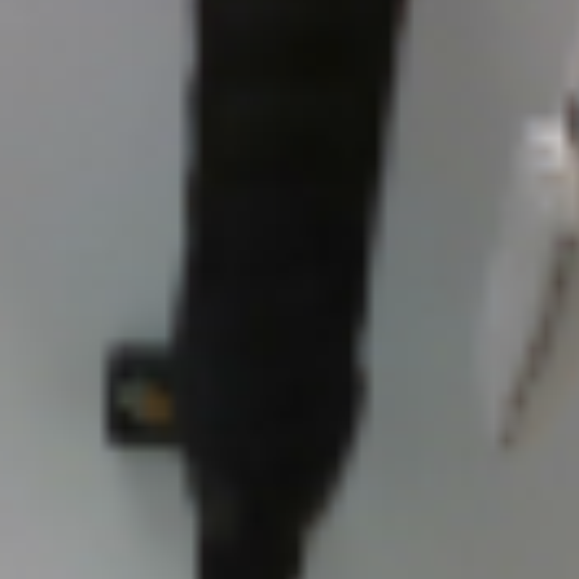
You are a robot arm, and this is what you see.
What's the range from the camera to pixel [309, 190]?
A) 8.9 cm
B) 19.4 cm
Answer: B)
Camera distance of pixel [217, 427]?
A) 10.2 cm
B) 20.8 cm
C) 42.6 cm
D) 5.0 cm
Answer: B)
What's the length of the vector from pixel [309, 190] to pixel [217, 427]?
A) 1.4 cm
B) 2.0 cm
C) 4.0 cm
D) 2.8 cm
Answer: C)
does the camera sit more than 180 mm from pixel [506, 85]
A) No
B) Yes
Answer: B)
